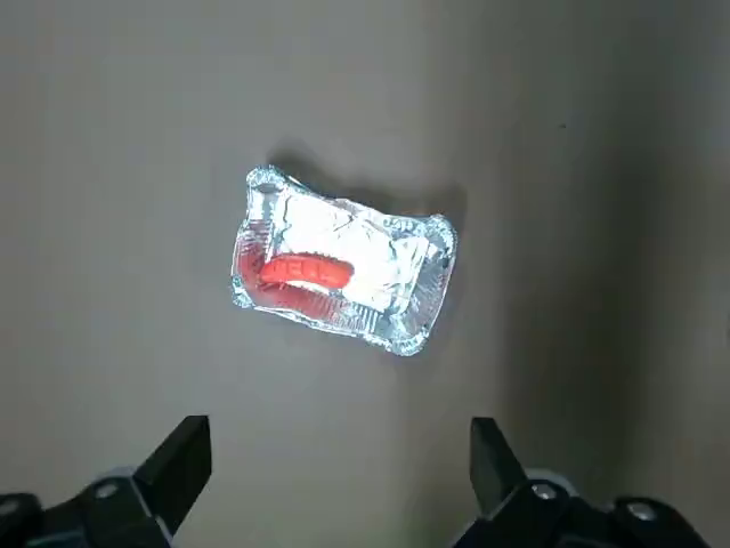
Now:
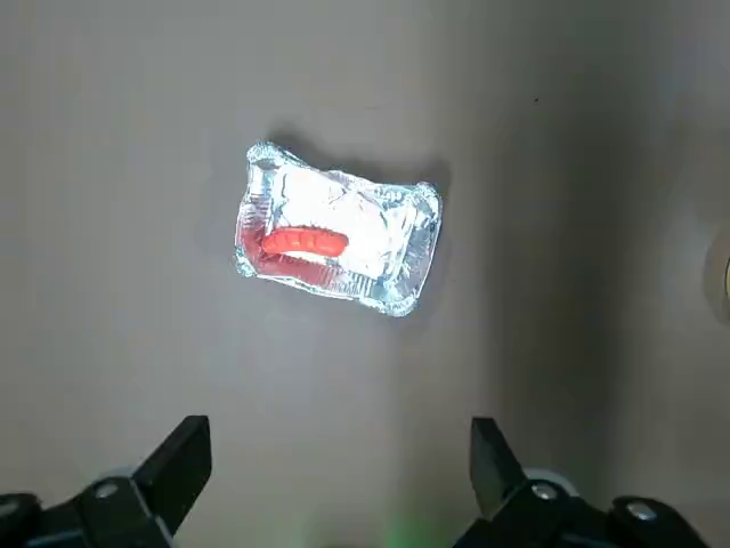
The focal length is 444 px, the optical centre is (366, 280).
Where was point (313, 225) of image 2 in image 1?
[316, 253]
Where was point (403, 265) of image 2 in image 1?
[412, 299]
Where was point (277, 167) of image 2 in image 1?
[279, 190]
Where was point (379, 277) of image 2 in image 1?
[385, 310]
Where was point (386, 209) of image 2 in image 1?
[395, 239]
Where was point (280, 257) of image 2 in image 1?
[279, 286]
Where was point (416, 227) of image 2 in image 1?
[428, 260]
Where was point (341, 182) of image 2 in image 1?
[348, 209]
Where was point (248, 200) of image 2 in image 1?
[246, 226]
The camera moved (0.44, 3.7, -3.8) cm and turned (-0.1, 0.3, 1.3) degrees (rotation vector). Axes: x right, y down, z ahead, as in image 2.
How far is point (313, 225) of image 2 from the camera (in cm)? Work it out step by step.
In image 1: (316, 253)
Lens distortion: small
Corrected for the turn = (316, 253) rotated by (0.1, -0.3, -1.3) degrees = (313, 253)
Parallax in y = 253 − 225 = 28 px
Pixels from centre = 253 − 280 = -27 px
Depth = (focal length × move down − pixels from centre × move ahead) / parallax = (444 × 3.7 − (-27) × (-3.8)) / 28 = (1642.8 − 102.6) / 28 = 1540.2 / 28 = 55.0 cm
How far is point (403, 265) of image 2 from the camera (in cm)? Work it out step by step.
In image 1: (412, 299)
Lens distortion: small
Corrected for the turn = (412, 299) rotated by (0.1, -0.3, -1.3) degrees = (410, 297)
Parallax in y = 297 − 265 = 32 px
Pixels from centre = 297 − 280 = 17 px
Depth = (focal length × move down − pixels from centre × move ahead) / parallax = (444 × 3.7 − 17 × (-3.8)) / 32 = (1642.8 − (-64.6)) / 32 = 1707.4 / 32 = 53.4 cm
